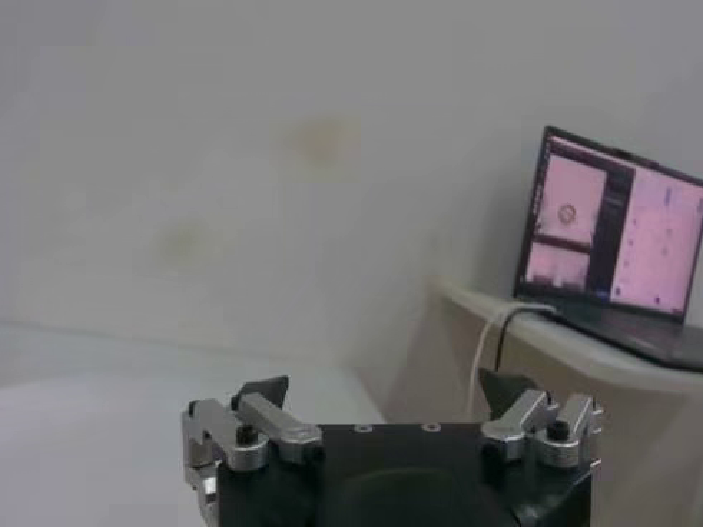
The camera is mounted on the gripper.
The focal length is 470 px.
Operator: the spot at (x=258, y=300) or the spot at (x=504, y=454) nearer to camera
Robot: That's the spot at (x=504, y=454).
Operator: Need depth of the spot at (x=563, y=229) from the camera. Roughly is fine.
Robot: Around 72 centimeters.
Operator: Given 30 centimeters, is the spot at (x=183, y=241) nearer the camera than that?
Robot: No
Operator: Need depth of the spot at (x=571, y=168) from the camera. Roughly is fine.
Robot: 72 centimeters.
Operator: How far into the scene is the spot at (x=178, y=53), counting from the camera? Roughly is fine.
Robot: Close to 61 centimeters.
